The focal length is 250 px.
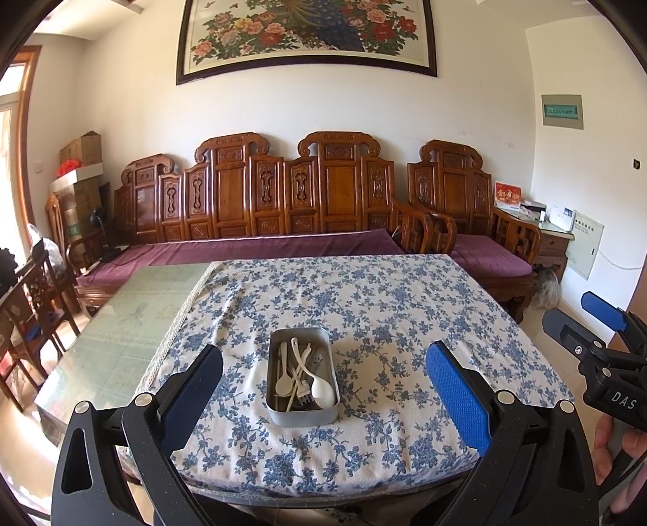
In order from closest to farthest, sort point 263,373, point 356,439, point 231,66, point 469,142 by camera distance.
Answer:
point 356,439
point 263,373
point 231,66
point 469,142

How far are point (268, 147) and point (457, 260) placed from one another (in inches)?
50.92

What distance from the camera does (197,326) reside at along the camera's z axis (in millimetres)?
604

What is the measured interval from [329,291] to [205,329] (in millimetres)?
380

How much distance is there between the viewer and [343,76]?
4.351ft

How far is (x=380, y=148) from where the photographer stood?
1528 mm

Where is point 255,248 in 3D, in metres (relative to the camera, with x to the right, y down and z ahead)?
(-0.382, -0.085, 1.383)

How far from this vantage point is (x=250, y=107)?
4.548 feet

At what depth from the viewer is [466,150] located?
4.861 ft

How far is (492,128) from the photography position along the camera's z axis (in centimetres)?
143.0

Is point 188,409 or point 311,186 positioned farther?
point 311,186

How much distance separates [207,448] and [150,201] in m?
1.785

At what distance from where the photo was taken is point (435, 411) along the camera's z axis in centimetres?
37.6

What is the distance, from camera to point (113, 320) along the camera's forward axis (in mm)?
593

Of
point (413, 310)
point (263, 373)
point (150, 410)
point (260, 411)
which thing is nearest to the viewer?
point (150, 410)

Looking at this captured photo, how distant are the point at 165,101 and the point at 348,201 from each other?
1534mm

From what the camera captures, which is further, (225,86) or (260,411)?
(225,86)

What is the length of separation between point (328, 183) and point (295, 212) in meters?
0.276

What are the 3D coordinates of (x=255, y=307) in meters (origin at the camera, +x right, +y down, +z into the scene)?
(-0.191, 0.125, 0.692)

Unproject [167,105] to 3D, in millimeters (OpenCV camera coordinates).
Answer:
(-1115, -1147, 1305)

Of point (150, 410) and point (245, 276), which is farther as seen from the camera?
point (245, 276)

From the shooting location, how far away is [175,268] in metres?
0.919

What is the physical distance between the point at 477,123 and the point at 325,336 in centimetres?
189.0
